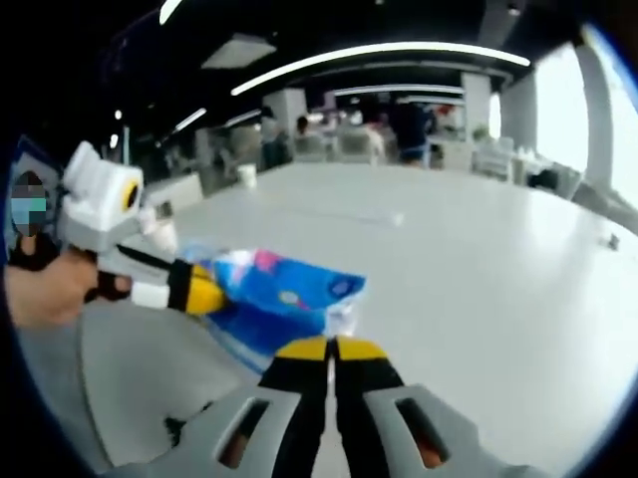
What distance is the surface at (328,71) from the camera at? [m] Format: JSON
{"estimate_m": 3.69}
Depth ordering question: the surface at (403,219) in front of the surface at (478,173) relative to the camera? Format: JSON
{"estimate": true}
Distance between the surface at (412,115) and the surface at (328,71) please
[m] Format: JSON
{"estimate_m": 3.22}
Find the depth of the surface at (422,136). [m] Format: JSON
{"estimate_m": 2.06}
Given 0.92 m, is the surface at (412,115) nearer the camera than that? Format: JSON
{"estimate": false}
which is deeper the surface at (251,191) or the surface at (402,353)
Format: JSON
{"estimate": "surface at (251,191)"}
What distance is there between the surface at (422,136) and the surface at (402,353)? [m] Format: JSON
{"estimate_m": 2.53}
